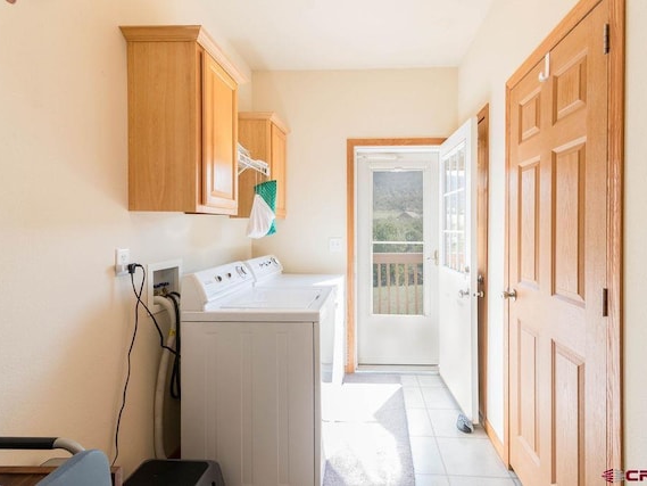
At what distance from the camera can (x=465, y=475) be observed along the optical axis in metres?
2.09

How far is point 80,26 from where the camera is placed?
4.61 ft

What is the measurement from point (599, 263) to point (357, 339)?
2596mm

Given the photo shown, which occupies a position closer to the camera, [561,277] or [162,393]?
[561,277]

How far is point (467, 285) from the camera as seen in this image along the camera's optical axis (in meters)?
2.50

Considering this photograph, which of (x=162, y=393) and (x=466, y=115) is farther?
(x=466, y=115)

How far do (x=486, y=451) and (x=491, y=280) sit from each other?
3.13ft

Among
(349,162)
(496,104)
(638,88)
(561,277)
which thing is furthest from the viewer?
(349,162)

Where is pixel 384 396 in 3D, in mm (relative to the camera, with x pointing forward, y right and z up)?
(2994, 446, -1117)

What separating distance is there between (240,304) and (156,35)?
3.95 ft

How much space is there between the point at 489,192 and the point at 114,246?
2004mm

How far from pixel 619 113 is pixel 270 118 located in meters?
2.17

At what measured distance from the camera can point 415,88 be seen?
3329mm

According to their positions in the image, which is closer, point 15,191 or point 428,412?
point 15,191

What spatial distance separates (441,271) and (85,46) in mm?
2645

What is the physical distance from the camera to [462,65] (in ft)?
10.4

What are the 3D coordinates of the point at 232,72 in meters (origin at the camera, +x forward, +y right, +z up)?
(2.02, -0.45, 0.84)

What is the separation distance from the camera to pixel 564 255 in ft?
4.87

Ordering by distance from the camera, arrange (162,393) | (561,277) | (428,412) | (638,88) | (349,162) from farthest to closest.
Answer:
(349,162) → (428,412) → (162,393) → (561,277) → (638,88)

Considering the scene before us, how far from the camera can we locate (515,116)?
1980 millimetres

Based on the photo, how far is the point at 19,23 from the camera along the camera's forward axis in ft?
3.81

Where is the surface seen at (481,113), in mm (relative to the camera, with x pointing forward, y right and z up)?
(2579, 989, 812)

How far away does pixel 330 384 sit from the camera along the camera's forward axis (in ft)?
7.64
